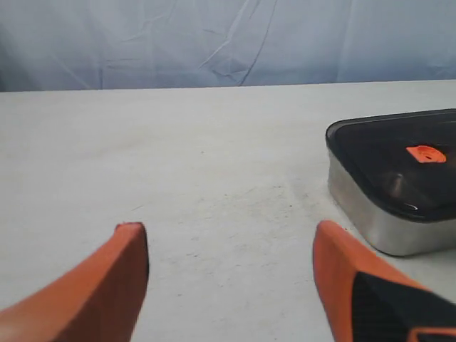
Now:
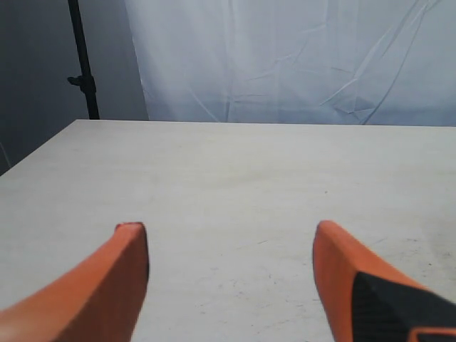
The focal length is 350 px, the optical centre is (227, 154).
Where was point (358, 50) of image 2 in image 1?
[227, 12]
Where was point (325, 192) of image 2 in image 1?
[202, 152]
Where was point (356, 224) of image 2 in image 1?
[229, 178]
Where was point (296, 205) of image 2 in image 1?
[173, 168]
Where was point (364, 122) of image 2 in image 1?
[240, 84]
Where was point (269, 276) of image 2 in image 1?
hidden
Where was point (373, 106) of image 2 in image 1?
[247, 68]
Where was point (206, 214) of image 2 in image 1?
[76, 188]
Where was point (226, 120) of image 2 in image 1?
[101, 86]
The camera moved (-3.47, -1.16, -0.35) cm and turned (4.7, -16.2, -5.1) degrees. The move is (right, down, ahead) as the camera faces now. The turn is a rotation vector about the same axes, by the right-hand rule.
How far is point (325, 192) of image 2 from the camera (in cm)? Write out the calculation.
Match in image 1: (202, 152)
Lens distortion: small
With the camera's turn undone = (202, 152) rotated by (-4.7, 16.2, 5.1) degrees = (301, 183)
Parallax in x = 301 - 325 = -24 px
Pixels from centre = 301 - 227 = 74 px
Depth = (focal length * move right - pixels from centre * move ahead) / parallax = (350 * (-3.47) - 74 * (-0.35)) / (-24) = (-1214.5 - (-25.9)) / (-24) = -1188.6 / (-24) = 49.5 cm
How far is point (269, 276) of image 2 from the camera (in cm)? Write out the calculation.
Match in image 1: hidden, so can't triangulate
Estimated depth ≈ 36.8 cm
